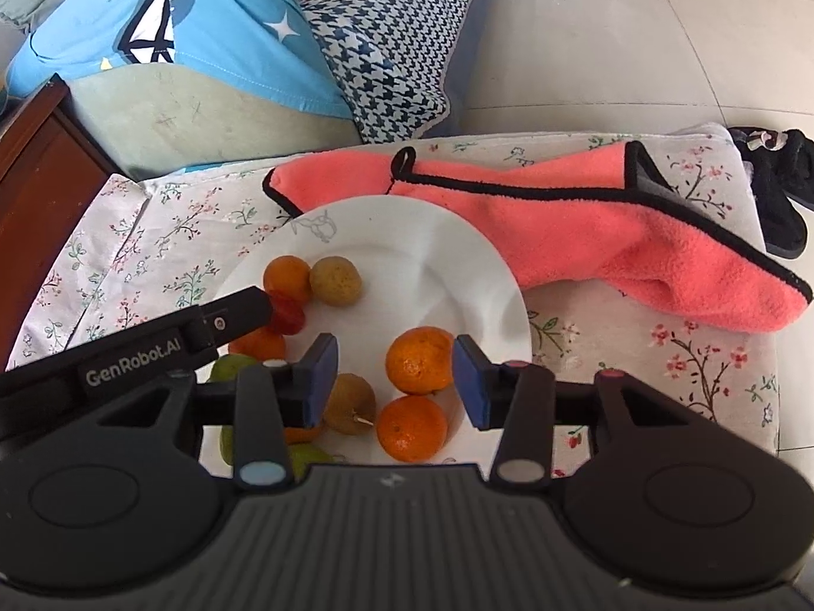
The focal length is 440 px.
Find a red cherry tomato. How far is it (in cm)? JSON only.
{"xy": [287, 319], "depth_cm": 22.8}
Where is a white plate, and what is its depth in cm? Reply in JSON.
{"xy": [424, 266], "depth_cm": 23.1}
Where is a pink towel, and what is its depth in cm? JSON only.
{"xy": [601, 213], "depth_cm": 17.8}
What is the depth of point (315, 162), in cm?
30.6
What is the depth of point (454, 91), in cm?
68.0
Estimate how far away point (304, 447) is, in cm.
18.5
